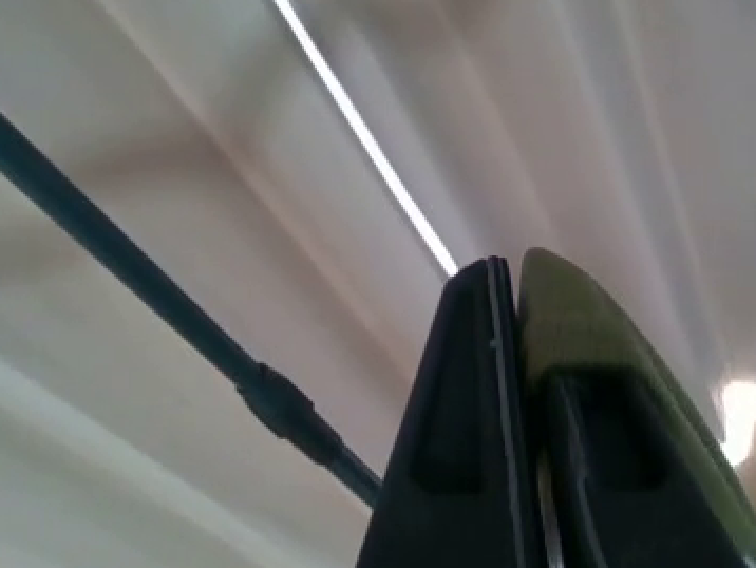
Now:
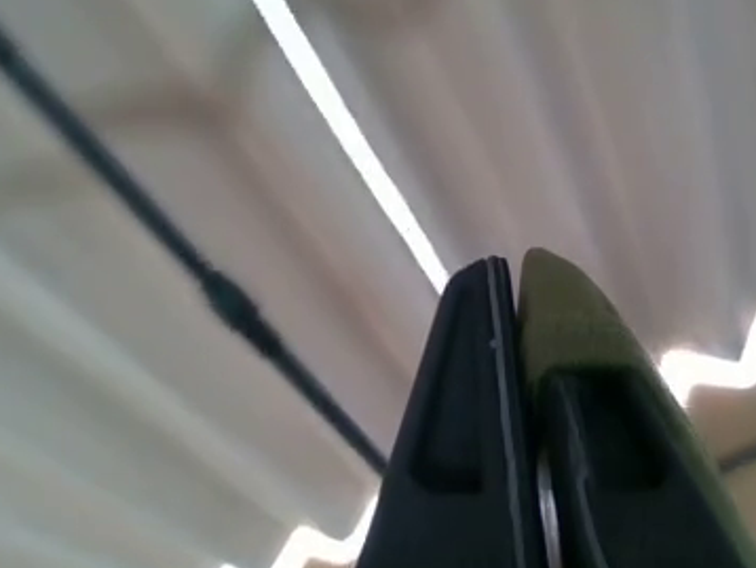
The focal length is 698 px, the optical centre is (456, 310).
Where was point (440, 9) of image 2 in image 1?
[492, 18]
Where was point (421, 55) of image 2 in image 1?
[468, 75]
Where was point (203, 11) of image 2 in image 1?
[212, 36]
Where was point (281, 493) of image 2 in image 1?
out of view
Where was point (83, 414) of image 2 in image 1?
[84, 512]
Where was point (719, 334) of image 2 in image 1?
out of view
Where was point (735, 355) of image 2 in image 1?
out of view
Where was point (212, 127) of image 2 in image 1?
[223, 174]
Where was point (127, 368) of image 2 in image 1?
[134, 457]
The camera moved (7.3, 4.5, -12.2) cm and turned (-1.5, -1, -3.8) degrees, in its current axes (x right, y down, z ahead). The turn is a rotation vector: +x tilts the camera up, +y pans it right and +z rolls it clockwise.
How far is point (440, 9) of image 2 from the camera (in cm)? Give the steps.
In image 1: (492, 18)
Lens distortion: small
Corrected for the turn = (492, 18) rotated by (1.5, 1, 3.8) degrees = (525, -1)
Shift in x = 525 - 440 = 85 px
Pixels from centre = 525 - 456 = 69 px
Depth = (focal length * move right - pixels from centre * move ahead) / shift = (698 * 7.3 - 69 * (-12.2)) / 85 = (5095.4 - (-841.8)) / 85 = 5937.2 / 85 = 69.8 cm
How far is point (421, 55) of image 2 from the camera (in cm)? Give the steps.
In image 1: (468, 75)
Lens distortion: small
Corrected for the turn = (468, 75) rotated by (1.5, 1, 3.8) degrees = (497, 56)
Shift in x = 497 - 421 = 76 px
Pixels from centre = 497 - 456 = 41 px
Depth = (focal length * move right - pixels from centre * move ahead) / shift = (698 * 7.3 - 41 * (-12.2)) / 76 = (5095.4 - (-500.2)) / 76 = 5595.6 / 76 = 73.6 cm
